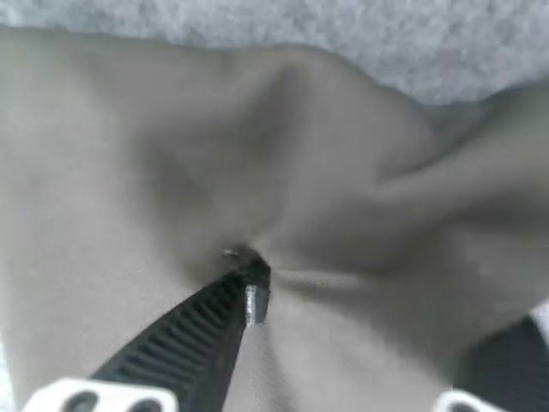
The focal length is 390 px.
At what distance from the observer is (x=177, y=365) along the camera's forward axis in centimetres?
9.0

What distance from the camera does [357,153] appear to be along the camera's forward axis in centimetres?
10.3

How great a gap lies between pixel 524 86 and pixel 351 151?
42 millimetres

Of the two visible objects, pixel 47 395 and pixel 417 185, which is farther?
pixel 417 185

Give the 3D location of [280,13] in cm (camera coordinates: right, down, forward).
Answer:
(-0.1, -4.3, 8.6)

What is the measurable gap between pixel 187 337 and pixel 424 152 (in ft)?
0.26

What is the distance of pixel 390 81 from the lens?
91 millimetres

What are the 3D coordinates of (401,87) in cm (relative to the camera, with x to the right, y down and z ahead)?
(2.8, -2.8, 9.1)

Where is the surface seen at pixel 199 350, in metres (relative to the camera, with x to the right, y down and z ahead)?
(-0.021, 0.036, 0.096)

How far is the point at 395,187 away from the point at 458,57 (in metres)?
0.03

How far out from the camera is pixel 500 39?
3.36 inches

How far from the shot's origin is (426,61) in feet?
0.29

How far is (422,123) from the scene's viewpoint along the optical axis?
99 millimetres

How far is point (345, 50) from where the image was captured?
0.291ft

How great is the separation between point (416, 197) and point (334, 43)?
45mm

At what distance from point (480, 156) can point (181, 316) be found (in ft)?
0.29

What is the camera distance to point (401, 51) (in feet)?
0.29

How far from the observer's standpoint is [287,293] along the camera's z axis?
12.6 centimetres
